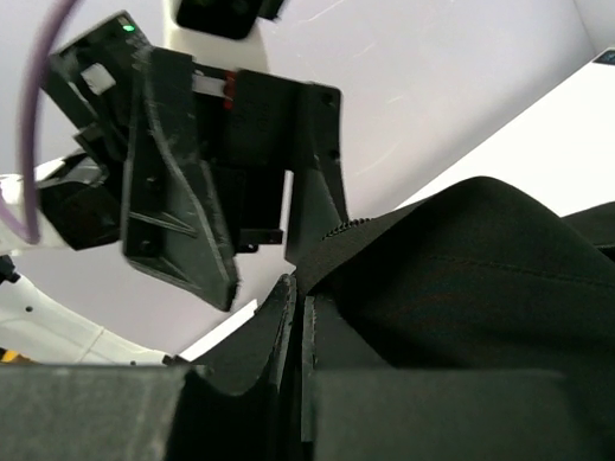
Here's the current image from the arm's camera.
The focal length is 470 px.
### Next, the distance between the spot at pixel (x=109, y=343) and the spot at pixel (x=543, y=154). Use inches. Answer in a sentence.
The spot at pixel (x=109, y=343) and the spot at pixel (x=543, y=154) are 24.0 in apart.

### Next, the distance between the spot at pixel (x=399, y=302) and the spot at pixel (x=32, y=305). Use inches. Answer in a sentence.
The spot at pixel (x=399, y=302) and the spot at pixel (x=32, y=305) are 18.4 in apart.

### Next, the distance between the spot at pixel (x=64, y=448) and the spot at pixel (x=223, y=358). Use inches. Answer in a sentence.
The spot at pixel (x=64, y=448) and the spot at pixel (x=223, y=358) are 2.1 in apart.

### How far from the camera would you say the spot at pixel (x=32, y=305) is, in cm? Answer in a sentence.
From the viewpoint of this photo, the spot at pixel (x=32, y=305) is 48.9 cm away.

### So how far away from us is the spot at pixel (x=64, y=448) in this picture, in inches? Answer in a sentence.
The depth of the spot at pixel (x=64, y=448) is 1.2 in.

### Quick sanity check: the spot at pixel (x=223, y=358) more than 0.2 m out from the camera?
No.

